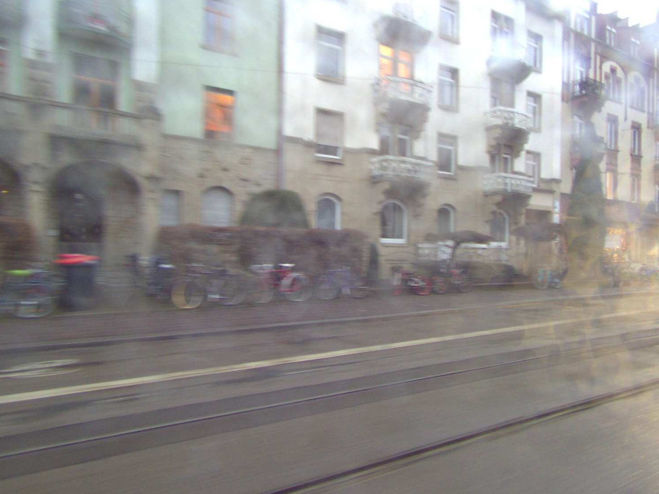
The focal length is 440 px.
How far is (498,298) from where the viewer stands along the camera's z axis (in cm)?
1299

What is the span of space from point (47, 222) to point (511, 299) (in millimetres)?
14204

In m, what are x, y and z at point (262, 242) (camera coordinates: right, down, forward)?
(-1.80, -0.10, 11.63)

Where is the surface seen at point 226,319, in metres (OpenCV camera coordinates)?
(-2.58, 1.73, 10.85)

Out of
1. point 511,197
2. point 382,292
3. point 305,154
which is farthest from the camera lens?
point 511,197

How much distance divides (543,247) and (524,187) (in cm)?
533

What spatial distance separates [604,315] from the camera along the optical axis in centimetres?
1049

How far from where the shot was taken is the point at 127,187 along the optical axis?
14.5 meters

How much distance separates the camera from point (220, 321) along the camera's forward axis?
35.0ft

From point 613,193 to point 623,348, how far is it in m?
31.1

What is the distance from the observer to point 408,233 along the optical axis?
71.1ft

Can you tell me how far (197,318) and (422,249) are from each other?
44.7ft

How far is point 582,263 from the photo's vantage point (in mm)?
21067

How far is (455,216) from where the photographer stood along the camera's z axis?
23964mm

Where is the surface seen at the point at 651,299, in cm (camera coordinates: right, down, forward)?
(1072, 166, 1500)

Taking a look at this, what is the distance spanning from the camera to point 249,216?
1276 cm

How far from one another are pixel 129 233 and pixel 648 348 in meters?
14.1

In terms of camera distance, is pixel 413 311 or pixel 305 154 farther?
pixel 305 154

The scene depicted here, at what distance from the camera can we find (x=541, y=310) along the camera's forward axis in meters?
11.4

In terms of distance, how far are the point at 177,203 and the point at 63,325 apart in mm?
8883

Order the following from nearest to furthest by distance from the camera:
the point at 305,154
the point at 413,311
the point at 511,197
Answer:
the point at 413,311 < the point at 305,154 < the point at 511,197

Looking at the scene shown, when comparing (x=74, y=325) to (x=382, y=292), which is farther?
(x=382, y=292)
